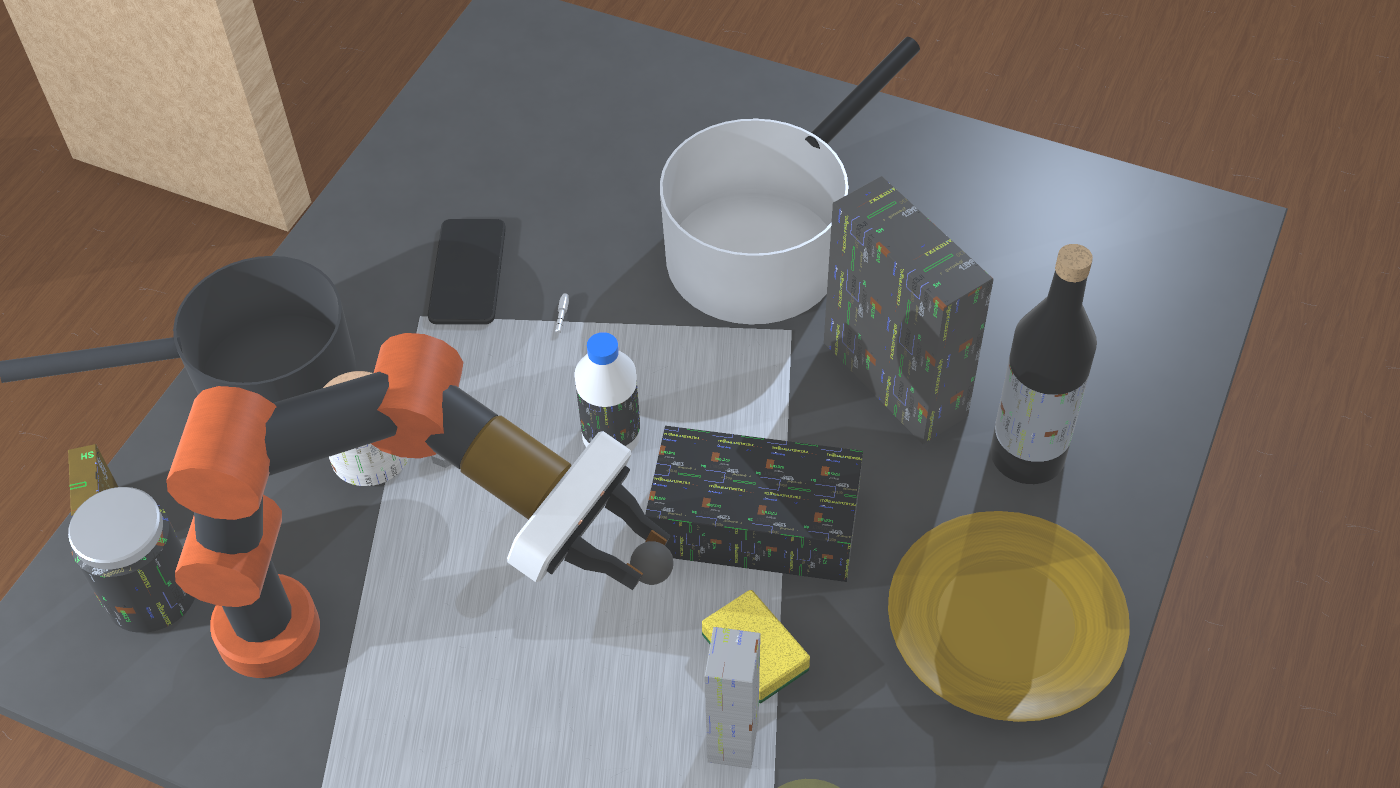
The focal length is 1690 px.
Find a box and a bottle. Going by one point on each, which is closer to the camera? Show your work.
Box: at (732, 696), depth ≈ 140.9 cm
Bottle: at (1046, 376), depth ≈ 155.7 cm
Depths: 140.9 < 155.7
Closer to the camera: box
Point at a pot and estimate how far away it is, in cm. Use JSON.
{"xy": [236, 334], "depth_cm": 182.6}
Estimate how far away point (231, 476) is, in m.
1.315
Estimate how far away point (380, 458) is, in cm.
167.2
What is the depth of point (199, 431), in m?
1.334
